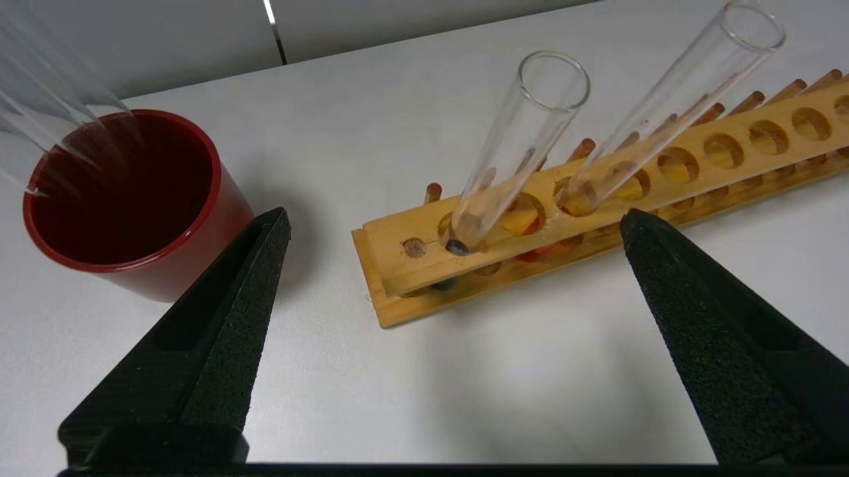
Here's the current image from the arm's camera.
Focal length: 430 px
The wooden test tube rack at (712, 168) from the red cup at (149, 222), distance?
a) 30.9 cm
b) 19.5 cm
a
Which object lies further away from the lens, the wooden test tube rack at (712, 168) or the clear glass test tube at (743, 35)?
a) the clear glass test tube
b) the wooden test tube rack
b
